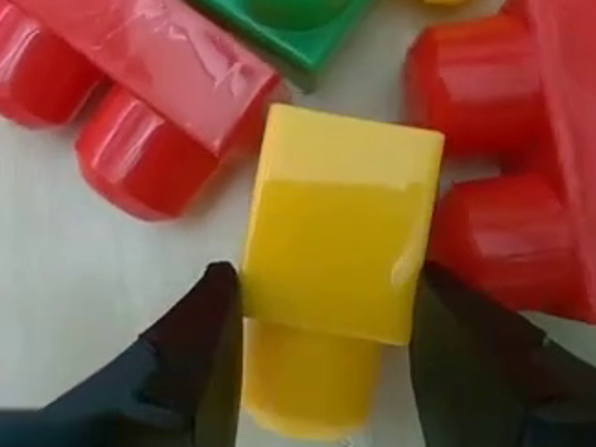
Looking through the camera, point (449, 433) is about 8.5 centimetres away.
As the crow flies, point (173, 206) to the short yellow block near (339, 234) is 3.3 centimetres.
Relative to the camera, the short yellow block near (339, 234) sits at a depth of 9.9 centimetres.
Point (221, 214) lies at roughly 13.2 centimetres from the camera.
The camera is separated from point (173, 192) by 11.0 centimetres.
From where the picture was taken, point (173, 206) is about 11.2 centimetres away.
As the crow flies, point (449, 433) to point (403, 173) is 4.0 centimetres.
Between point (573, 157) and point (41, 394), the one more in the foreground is point (573, 157).
